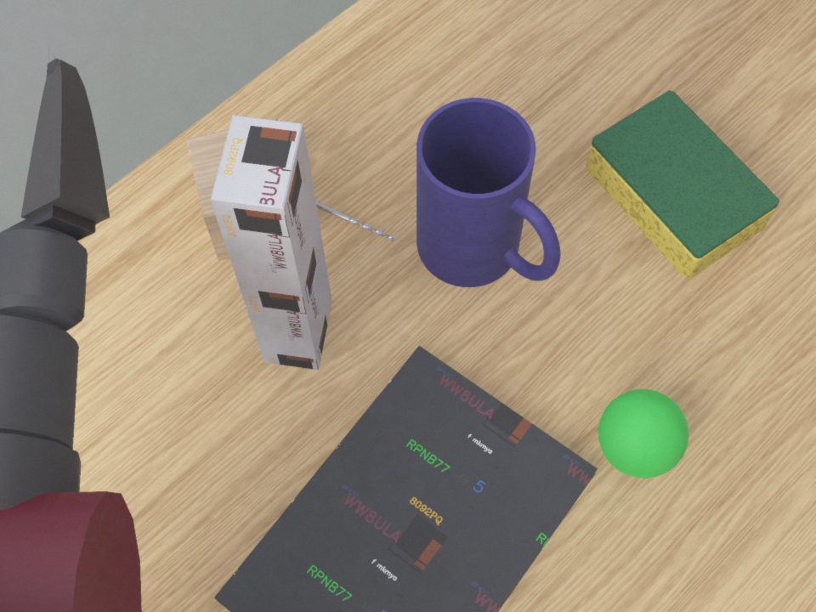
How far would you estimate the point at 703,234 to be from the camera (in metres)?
0.70

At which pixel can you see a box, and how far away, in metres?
(274,238), 0.545 metres

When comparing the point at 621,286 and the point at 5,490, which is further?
the point at 621,286

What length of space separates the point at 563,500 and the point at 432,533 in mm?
81

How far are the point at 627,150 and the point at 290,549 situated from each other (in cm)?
33.6

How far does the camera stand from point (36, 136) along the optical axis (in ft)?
1.62

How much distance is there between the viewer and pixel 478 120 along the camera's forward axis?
26.26 inches

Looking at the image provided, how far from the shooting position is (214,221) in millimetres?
689

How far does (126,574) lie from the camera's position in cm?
47.1

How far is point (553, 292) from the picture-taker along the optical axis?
0.72 metres

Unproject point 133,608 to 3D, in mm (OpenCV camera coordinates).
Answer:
(-120, 132, 482)

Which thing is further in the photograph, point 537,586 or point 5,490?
point 537,586

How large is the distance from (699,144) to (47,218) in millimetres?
439

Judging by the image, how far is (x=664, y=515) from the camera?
66.1 cm

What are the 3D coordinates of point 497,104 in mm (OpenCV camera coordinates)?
(53, -119, 650)

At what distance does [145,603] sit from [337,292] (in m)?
0.23

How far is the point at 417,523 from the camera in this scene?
64.9cm

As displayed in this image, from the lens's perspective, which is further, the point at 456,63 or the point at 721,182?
the point at 456,63
